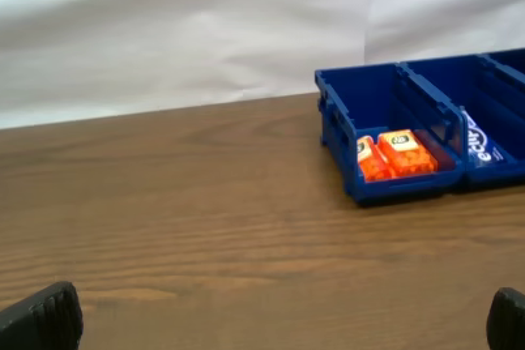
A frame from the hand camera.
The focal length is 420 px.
Prompt: How far is the orange box at (410, 159) from where the fingertips are?
Response: 12.9 in

